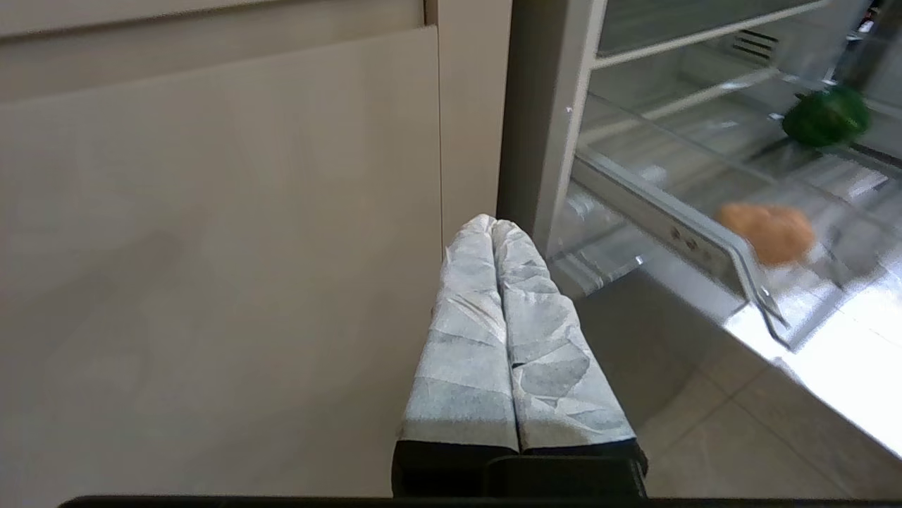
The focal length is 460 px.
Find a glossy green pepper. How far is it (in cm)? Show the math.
Position in the image: (828, 118)
Edges: (817, 92), (833, 144)
Span in the image = √((833 - 817)² + (144 - 92)²) = 54 px
Physical span ≈ 7.2 cm
Depth = focal length · physical span / span in the image = 460 · 7.2 / 54 = 61.3 cm
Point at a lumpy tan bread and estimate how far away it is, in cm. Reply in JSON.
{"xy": [775, 226], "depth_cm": 42.2}
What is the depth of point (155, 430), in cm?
40.8
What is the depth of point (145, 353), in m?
0.35
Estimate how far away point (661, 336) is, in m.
0.79
